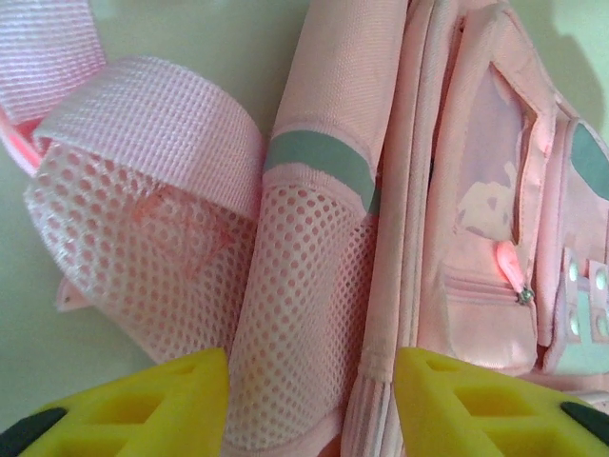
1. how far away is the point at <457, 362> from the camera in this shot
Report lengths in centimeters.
The camera is 8.1 centimeters from the point at <457, 362>.
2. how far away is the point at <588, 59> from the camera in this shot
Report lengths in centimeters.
The camera is 34.7 centimeters from the point at <588, 59>.
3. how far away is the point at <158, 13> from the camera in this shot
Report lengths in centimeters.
The camera is 11.8 centimeters from the point at <158, 13>.
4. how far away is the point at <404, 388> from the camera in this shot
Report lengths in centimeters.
The camera is 8.4 centimeters from the point at <404, 388>.
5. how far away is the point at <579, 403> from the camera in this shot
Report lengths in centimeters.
The camera is 6.3 centimeters from the point at <579, 403>.
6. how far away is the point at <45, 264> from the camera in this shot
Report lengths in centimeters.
The camera is 10.1 centimeters from the point at <45, 264>.
